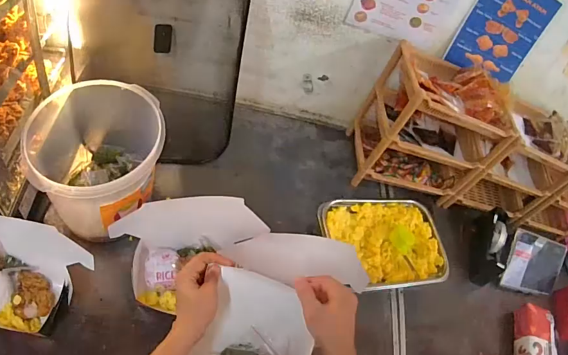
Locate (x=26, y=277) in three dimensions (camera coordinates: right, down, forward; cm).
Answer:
(-46.8, 17.2, 58.9)

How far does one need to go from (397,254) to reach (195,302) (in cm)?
50.5

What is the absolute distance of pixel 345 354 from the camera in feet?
1.53

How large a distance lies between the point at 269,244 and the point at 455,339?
0.52 meters

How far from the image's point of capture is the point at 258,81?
0.98 m

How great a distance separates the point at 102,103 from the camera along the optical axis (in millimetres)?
823

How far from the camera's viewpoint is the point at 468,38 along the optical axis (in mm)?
814

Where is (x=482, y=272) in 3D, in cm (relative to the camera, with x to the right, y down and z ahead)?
(54.3, 24.1, 94.8)

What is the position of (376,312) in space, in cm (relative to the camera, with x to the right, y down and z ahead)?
(19.8, 27.7, 77.4)

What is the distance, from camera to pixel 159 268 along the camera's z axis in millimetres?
669

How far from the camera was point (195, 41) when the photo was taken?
86.0 centimetres

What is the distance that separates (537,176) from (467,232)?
0.30m

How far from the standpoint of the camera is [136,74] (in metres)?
0.94

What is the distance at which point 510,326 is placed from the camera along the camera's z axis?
0.88 meters

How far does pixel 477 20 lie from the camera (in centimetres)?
77.5
